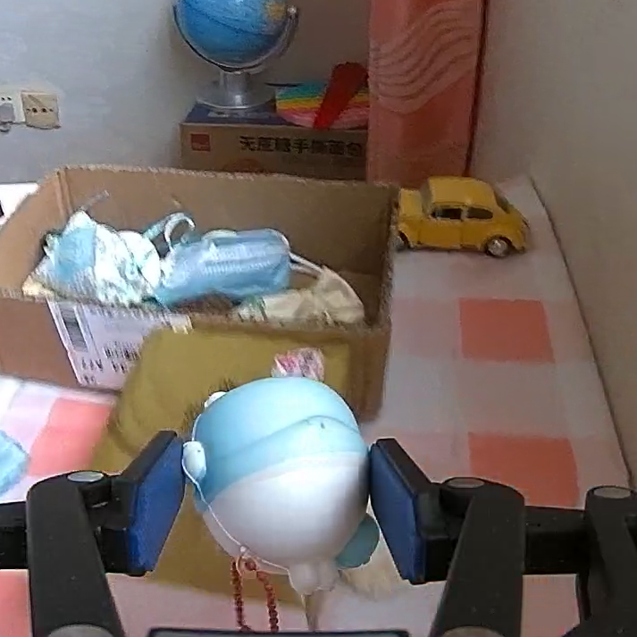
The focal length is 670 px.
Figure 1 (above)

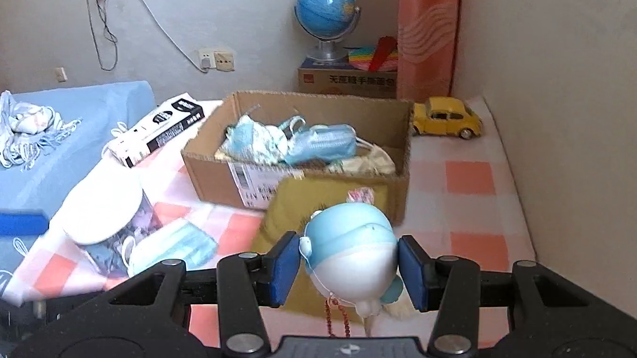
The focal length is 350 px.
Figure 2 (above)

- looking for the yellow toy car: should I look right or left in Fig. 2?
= right
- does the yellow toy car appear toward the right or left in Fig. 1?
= right
